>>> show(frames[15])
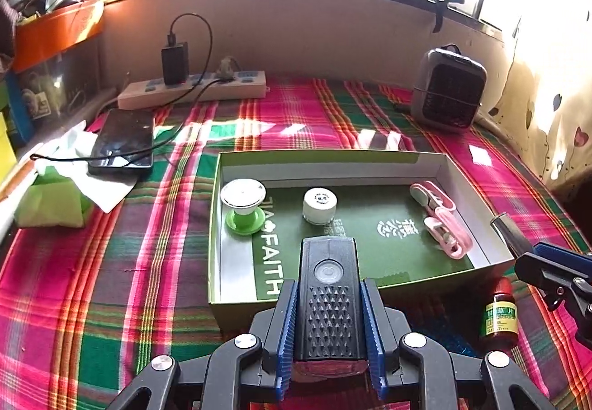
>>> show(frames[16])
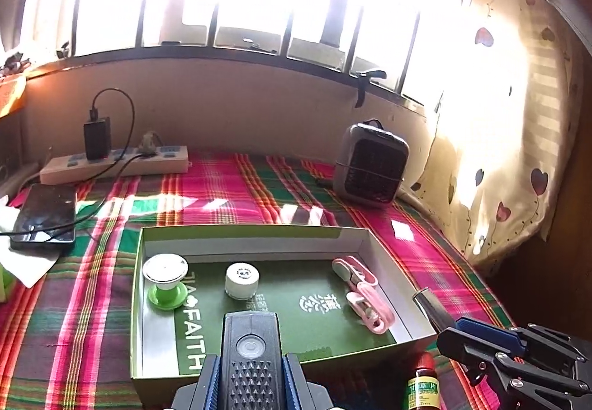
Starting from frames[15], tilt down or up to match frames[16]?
up
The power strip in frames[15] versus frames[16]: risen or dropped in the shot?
risen
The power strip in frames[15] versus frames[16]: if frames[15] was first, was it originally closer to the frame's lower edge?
no
